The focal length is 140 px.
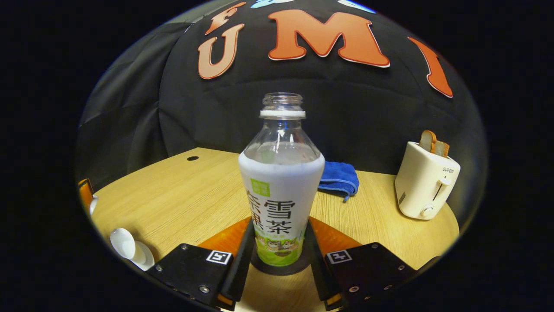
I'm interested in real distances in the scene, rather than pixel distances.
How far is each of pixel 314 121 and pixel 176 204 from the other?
1.440 feet

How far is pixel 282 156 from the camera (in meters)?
0.079

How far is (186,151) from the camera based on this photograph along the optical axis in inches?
27.28

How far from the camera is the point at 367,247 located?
66 mm

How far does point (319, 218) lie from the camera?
23.1 centimetres

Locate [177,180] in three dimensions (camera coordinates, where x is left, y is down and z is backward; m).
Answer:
(0.318, 0.076, -0.355)

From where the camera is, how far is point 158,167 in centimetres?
44.9

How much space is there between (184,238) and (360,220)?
1.082 ft

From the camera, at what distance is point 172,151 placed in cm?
73.2

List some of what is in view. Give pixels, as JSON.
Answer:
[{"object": "dark round coaster", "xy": [277, 271]}, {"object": "cream toaster", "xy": [426, 182]}, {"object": "white teacup", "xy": [127, 249]}, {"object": "water bottle", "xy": [281, 195]}]

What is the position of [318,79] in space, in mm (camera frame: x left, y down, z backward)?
(-109, -244, -305)

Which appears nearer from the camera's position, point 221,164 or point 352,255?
point 352,255

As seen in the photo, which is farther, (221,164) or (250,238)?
(221,164)

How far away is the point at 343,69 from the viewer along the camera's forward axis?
0.858ft

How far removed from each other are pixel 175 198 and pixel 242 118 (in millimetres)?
364

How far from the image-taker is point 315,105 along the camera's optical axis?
1.139ft

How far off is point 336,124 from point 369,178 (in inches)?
8.18

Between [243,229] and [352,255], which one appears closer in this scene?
[352,255]
